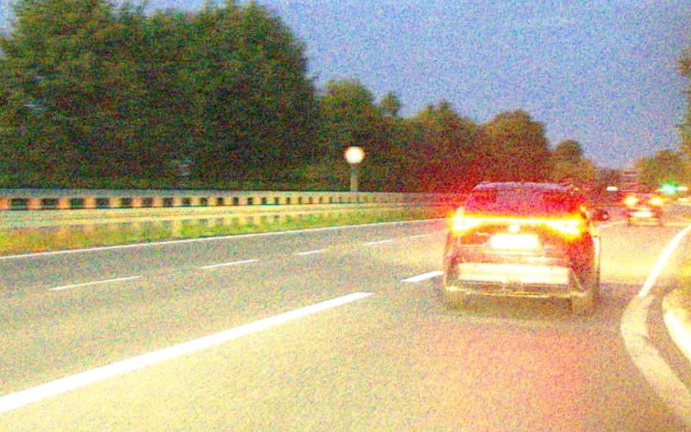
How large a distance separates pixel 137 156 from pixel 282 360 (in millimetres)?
67021

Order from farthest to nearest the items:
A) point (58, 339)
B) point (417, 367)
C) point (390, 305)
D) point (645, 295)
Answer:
point (645, 295), point (390, 305), point (58, 339), point (417, 367)

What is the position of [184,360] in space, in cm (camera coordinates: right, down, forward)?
(-134, 114, 1157)

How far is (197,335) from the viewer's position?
13373mm

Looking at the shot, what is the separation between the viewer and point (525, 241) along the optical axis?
16.3 metres

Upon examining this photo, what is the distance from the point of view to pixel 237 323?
1447 centimetres

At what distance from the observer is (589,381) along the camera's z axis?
10999mm

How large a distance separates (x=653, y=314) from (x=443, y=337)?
415 centimetres

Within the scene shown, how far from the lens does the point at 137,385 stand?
33.1 feet

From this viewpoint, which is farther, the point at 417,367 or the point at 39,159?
the point at 39,159

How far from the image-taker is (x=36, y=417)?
8.58 metres

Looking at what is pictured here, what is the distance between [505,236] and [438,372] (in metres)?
5.29

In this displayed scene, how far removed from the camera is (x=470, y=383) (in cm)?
1064

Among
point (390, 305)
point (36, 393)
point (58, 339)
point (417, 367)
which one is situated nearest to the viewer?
point (36, 393)

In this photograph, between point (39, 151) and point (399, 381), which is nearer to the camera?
point (399, 381)

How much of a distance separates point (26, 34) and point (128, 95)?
6509 mm

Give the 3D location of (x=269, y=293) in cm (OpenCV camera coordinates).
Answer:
(-99, 97, 1825)

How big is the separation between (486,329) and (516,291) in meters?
2.03

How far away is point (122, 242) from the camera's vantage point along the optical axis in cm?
2903

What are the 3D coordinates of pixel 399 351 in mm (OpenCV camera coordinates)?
(487, 1163, 12610)

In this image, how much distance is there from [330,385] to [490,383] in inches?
48.5

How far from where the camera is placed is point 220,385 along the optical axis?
1021cm

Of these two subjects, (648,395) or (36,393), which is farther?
(648,395)
